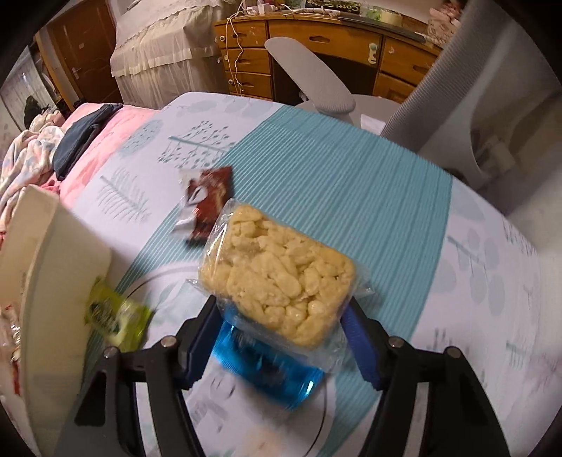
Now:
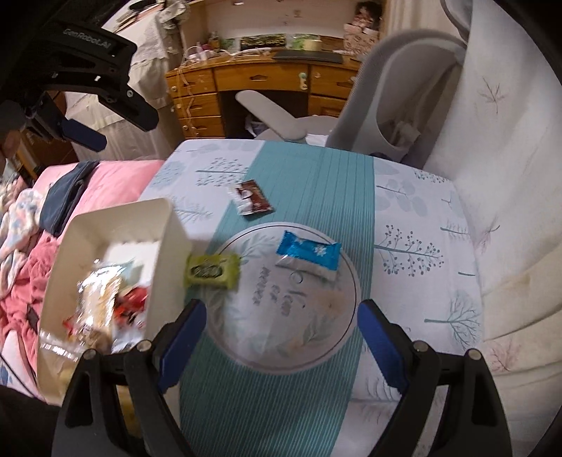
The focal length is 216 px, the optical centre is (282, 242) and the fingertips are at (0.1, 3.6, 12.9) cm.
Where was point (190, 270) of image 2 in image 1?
[90, 306]
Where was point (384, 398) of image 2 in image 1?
out of view
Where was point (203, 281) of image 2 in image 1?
[100, 329]
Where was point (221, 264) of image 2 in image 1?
[119, 317]
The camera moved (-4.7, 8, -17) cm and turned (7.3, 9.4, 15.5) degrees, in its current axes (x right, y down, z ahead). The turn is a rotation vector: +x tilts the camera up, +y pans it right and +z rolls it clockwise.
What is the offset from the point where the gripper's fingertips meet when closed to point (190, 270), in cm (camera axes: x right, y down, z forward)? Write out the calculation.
In image 1: (90, 306)
Lens distortion: too large to triangulate
Depth ~ 26.0 cm
Right of the camera ~ -11.9 cm
Down from the camera ~ 3.7 cm
From the fingertips = (right, down, depth) - fingertips = (-11.9, 3.7, 26.0) - (0.1, 3.6, 12.9) = (-12.0, 0.1, 13.1) cm
If I closed now, would that point be between the fingertips? no
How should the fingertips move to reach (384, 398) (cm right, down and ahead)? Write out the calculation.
In image 1: out of view, so can't triangulate
Depth ~ 18.5 cm
Right of the camera ~ 12.3 cm
Down from the camera ~ 18.6 cm
From the fingertips = (right, down, depth) - fingertips = (12.3, 18.6, 18.5) - (0.1, 3.6, 12.9) = (12.2, 15.0, 5.6) cm
If I closed now, would that point be between the fingertips? no
